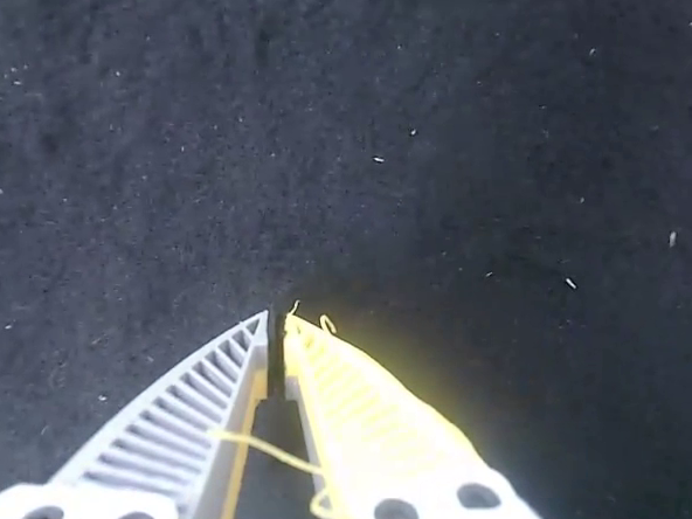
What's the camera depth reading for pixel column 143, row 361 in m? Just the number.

0.135

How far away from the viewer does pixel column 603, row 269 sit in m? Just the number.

0.137

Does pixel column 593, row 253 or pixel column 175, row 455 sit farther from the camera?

pixel column 593, row 253

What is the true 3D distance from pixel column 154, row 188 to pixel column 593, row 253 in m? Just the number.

0.113

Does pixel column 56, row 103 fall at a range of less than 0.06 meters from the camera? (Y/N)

N.

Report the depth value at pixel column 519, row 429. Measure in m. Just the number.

0.136

